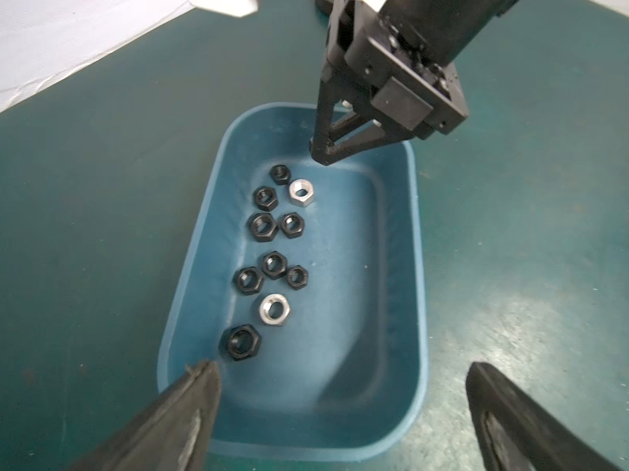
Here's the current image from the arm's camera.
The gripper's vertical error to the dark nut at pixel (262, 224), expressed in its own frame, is 2.4 cm down.
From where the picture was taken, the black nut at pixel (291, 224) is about 25.8 cm away.
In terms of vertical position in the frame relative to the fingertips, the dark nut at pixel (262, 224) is further up.
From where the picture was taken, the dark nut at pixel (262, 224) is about 25.6 cm away.
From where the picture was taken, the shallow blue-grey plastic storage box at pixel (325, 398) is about 20.4 cm away.
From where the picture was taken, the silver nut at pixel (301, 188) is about 27.6 cm away.
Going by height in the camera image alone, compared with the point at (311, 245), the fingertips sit lower.
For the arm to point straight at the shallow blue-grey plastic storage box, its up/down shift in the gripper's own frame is 11.4 cm down.
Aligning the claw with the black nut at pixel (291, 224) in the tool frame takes 5.1 cm left and 2.5 cm down.
